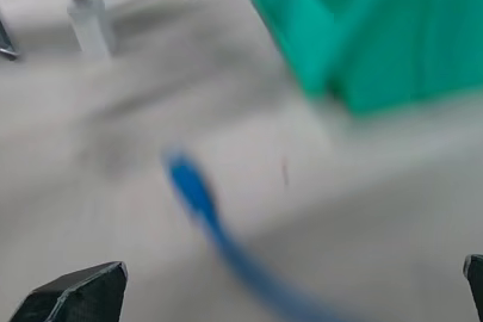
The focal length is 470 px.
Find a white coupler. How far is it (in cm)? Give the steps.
Location: (91, 23)
Opposite edges: (74, 31), (109, 20)
Span in the image = √((109 - 74)² + (31 - 20)²) = 37 px
Actual span ≈ 2.2 cm
Depth = focal length · actual span / span in the image = 470 · 2.2 / 37 = 27.9 cm
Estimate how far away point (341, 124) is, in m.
0.21
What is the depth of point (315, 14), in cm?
20.2
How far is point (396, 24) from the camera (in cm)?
17.4
